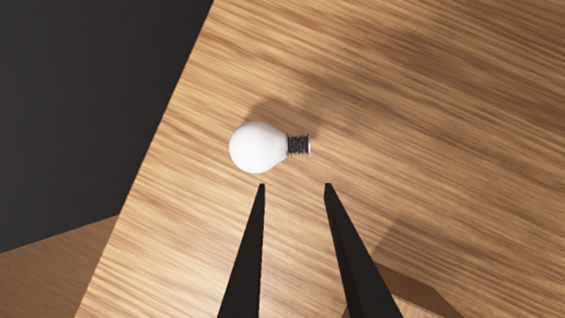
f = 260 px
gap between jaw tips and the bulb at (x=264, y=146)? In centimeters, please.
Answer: Around 3.9 cm to the bulb at (x=264, y=146).
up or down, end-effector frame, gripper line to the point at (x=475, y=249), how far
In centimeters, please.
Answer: Around 6.9 cm down, I think.
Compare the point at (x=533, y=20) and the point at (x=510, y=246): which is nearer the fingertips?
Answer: I'd say the point at (x=510, y=246).
